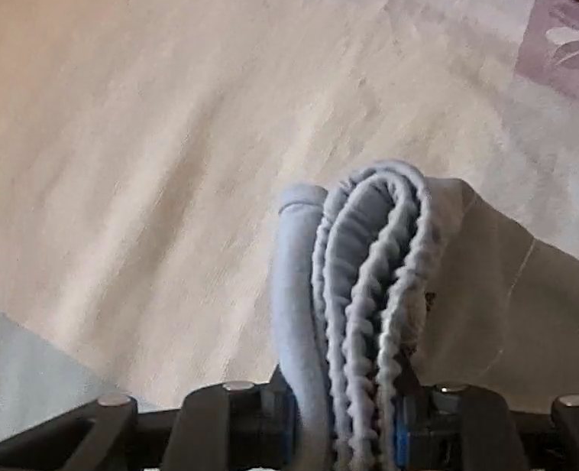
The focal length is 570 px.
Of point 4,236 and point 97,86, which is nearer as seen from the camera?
point 4,236

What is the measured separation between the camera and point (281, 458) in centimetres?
10.9

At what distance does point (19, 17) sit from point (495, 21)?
0.31 meters

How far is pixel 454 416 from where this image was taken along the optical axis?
0.329 feet

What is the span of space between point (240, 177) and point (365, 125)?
0.07 metres

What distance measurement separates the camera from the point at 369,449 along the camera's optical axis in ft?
0.36

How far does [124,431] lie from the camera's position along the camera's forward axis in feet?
0.30

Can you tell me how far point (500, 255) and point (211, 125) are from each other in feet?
0.52

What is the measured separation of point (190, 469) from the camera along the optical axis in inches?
3.08

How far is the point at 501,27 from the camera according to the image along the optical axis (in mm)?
320

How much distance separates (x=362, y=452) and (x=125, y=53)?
0.903ft

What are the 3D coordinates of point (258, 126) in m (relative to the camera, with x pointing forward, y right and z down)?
(0.288, -0.016, -0.056)

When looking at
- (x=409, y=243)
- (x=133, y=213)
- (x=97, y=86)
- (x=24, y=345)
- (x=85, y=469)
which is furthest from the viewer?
(x=97, y=86)

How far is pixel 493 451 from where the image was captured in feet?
0.26

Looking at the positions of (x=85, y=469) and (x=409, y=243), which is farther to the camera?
(x=409, y=243)

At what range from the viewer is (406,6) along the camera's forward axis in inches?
12.84

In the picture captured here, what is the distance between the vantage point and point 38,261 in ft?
0.85

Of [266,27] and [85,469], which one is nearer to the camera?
[85,469]

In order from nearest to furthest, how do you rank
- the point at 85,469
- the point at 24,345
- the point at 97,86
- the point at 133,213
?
the point at 85,469 < the point at 24,345 < the point at 133,213 < the point at 97,86

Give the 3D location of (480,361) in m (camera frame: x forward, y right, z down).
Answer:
(0.205, 0.072, 0.049)

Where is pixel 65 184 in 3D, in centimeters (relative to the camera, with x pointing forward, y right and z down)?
(27.6, -11.6, -2.5)

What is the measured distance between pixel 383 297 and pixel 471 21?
0.870ft

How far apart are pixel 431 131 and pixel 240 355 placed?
0.485ft
